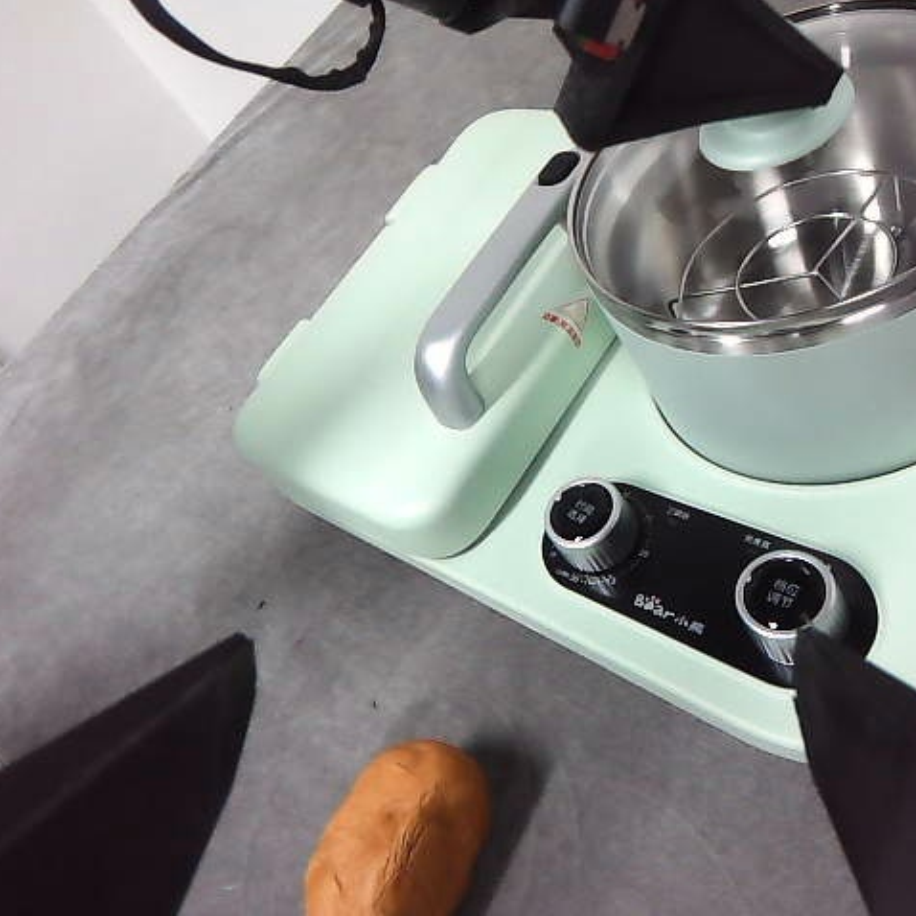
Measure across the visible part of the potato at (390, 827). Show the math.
Real size ≈ 6.4 cm
Endpoints: (324, 827), (487, 827)
Apparent size = 487 - 324 = 163 px
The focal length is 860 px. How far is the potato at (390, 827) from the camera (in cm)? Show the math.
Depth = focal length * real size / apparent size = 860 * 6.4 / 163 = 33.8 cm
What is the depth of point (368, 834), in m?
0.330
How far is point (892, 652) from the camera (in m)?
0.279
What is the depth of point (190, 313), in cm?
73.1
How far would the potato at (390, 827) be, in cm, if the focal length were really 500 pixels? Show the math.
Depth = focal length * real size / apparent size = 500 * 6.4 / 163 = 19.6 cm
